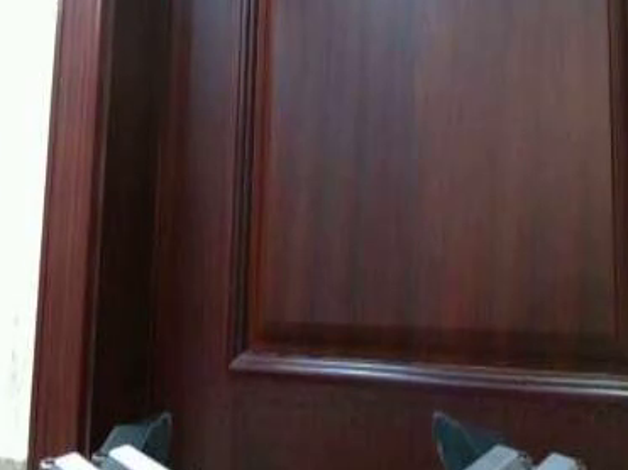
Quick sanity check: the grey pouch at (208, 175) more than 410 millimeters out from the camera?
Not found.
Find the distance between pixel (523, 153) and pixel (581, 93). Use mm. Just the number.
63
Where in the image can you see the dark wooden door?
(454, 103)
